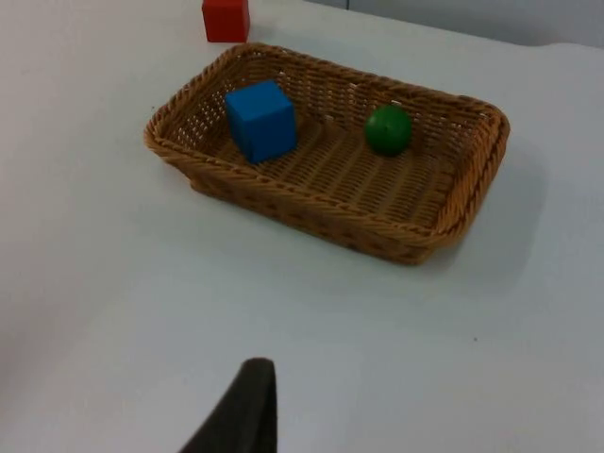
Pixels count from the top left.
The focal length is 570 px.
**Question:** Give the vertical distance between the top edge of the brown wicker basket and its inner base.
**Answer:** 5.1cm

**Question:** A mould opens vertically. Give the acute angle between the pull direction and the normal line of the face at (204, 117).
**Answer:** 72 deg

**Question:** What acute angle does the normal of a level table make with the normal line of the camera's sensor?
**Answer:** 42 deg

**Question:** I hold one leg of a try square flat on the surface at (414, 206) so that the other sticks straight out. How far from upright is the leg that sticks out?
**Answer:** 3 deg

